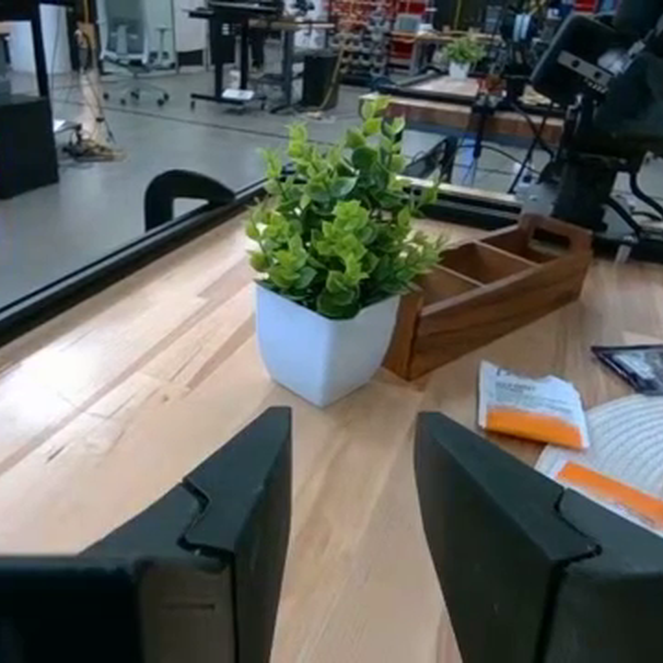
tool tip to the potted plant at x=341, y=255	21.3 cm
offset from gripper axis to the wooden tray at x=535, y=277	right by 16.8 cm, then down by 6.3 cm
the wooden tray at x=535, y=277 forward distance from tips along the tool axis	37.0 cm
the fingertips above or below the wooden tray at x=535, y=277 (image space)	below
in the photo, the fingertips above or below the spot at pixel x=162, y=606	above
